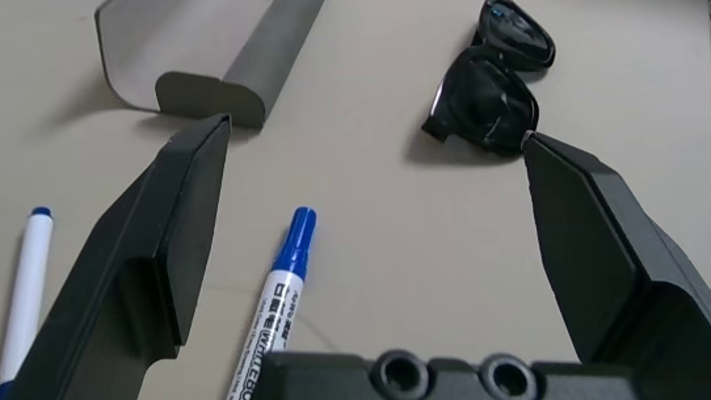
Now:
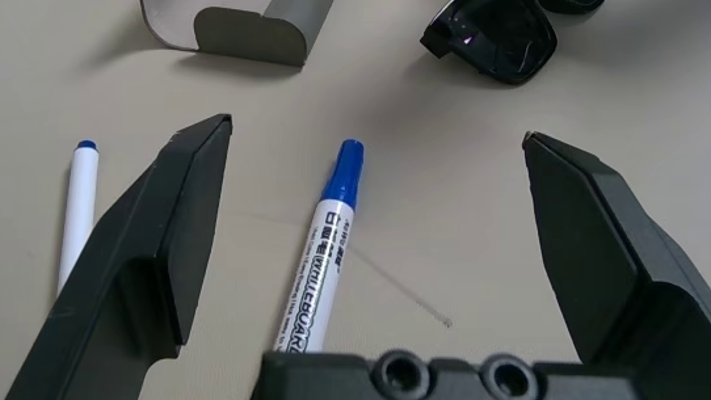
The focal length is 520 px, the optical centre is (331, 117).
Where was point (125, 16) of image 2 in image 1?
[87, 75]
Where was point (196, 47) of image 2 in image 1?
[157, 109]
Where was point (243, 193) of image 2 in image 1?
hidden
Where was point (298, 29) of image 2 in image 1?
[256, 94]
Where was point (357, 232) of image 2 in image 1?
[307, 303]
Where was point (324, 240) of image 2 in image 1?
[272, 313]
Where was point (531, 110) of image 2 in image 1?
[481, 176]
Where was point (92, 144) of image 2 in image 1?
[47, 211]
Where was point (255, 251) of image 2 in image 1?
[204, 323]
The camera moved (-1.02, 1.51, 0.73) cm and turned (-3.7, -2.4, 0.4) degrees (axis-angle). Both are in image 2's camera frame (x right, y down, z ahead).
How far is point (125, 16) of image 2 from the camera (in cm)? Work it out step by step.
Same point in image 1: (87, 75)
Lens distortion: small
With the camera's turn undone = (87, 75) rotated by (3.7, 2.4, -0.4) degrees = (111, 44)
Shift in y = 44 - 16 = 28 px
Pixels from centre = 44 - 117 = -73 px
Depth = (focal length * move down - pixels from centre * move ahead) / shift = (520 * 1.51 - (-73) * 0.73) / 28 = (785.2 - (-53.29)) / 28 = 838.49 / 28 = 29.9 cm
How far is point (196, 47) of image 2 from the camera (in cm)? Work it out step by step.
Same point in image 1: (157, 109)
Lens distortion: small
With the camera's turn undone = (157, 109) rotated by (3.7, 2.4, -0.4) degrees = (180, 77)
Shift in y = 77 - 47 = 30 px
Pixels from centre = 77 - 117 = -40 px
Depth = (focal length * move down - pixels from centre * move ahead) / shift = (520 * 1.51 - (-40) * 0.73) / 30 = (785.2 - (-29.2)) / 30 = 814.4 / 30 = 27.1 cm
